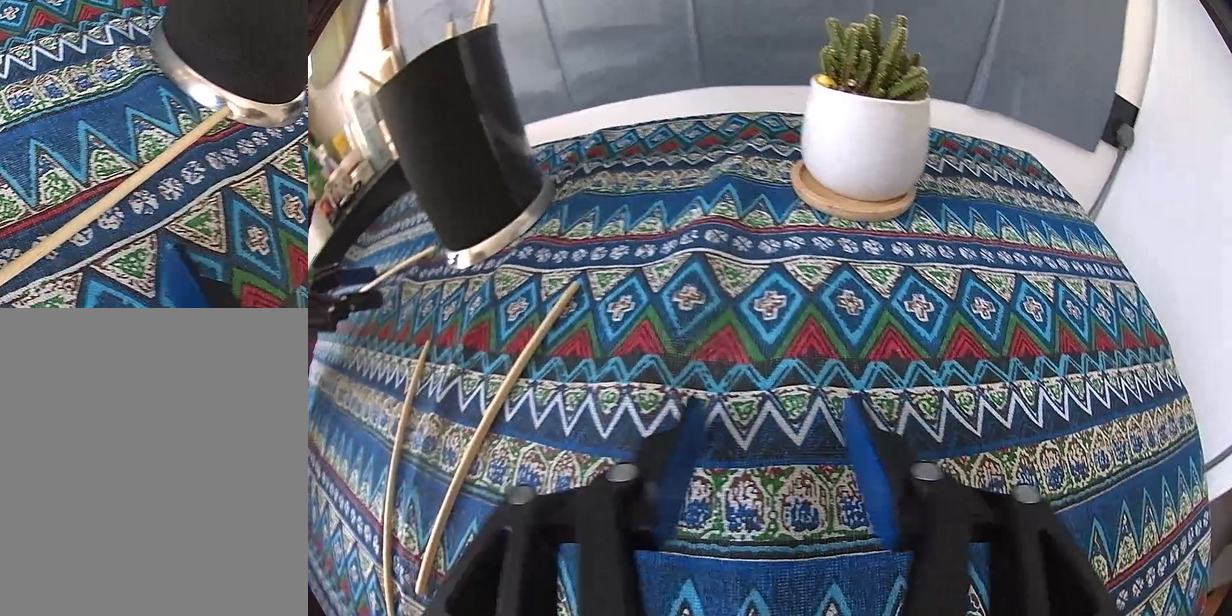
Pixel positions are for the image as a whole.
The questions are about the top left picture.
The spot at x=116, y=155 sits 15.2 centimeters from the camera.
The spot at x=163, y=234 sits 13.4 centimeters from the camera.
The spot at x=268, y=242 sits 14.3 centimeters from the camera.
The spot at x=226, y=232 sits 14.1 centimeters from the camera.
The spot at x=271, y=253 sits 14.0 centimeters from the camera.
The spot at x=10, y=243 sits 11.5 centimeters from the camera.
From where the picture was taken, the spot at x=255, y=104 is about 18.5 centimeters away.
